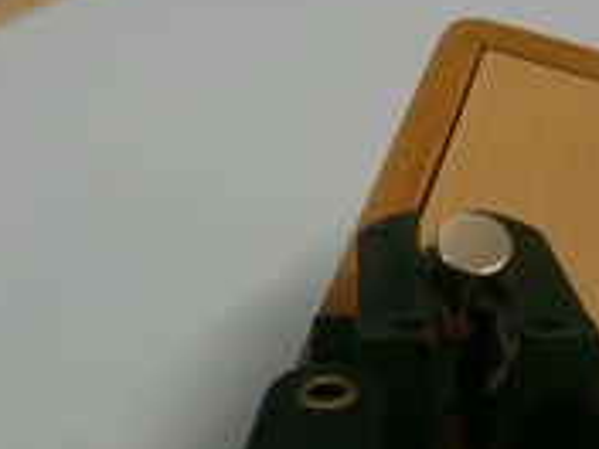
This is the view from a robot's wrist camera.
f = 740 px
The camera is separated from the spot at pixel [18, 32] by 13.1 inches.
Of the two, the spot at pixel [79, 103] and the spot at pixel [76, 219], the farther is the spot at pixel [79, 103].
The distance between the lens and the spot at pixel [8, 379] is 8.3 inches.
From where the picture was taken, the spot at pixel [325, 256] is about 9.2 inches away.
